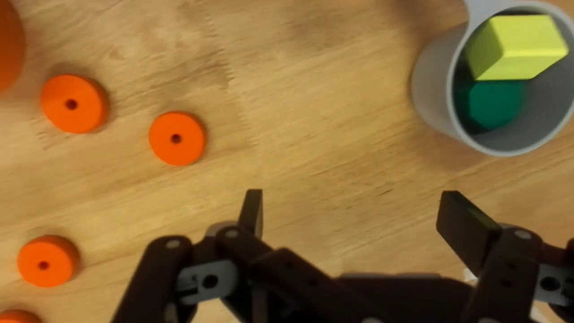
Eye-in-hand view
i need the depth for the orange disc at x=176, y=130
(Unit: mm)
219 millimeters
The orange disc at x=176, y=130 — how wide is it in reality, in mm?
37 millimeters
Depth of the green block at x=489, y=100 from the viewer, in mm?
212 millimeters
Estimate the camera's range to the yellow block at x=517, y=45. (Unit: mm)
176 millimeters
